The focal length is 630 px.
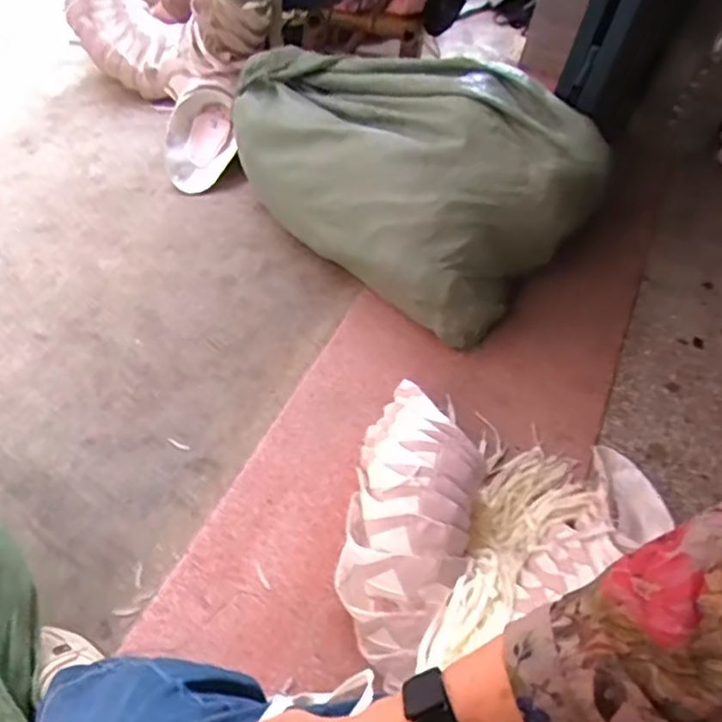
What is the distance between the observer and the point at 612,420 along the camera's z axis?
3.714ft

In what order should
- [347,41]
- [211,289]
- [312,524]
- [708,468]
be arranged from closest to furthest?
[312,524], [708,468], [211,289], [347,41]

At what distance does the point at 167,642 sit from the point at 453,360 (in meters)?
0.662

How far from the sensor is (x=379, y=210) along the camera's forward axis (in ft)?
3.588

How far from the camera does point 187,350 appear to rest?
45.30 inches

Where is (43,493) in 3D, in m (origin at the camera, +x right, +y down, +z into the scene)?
(-0.484, 0.203, 0.957)

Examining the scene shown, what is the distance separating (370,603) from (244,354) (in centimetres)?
52.1

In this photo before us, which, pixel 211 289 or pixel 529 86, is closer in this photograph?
pixel 529 86

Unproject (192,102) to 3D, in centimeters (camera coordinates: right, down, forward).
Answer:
(-38.7, -59.4, 144.3)

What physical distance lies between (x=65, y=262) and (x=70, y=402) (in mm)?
374

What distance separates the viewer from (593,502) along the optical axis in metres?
0.981

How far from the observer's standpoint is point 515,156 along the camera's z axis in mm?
1064

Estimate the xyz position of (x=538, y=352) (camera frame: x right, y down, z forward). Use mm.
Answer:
(349, -16, 1232)

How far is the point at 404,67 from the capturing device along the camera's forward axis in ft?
3.818

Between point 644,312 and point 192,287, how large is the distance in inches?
37.14

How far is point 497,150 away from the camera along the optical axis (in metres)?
1.058

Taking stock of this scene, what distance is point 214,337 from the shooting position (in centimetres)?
118.4

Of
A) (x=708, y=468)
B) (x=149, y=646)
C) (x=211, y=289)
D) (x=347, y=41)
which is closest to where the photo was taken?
(x=149, y=646)

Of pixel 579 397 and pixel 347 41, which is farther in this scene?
pixel 347 41

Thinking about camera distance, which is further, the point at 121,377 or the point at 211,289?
the point at 211,289

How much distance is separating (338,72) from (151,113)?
655 millimetres

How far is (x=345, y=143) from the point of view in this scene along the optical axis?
1.131 metres

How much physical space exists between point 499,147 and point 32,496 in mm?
931
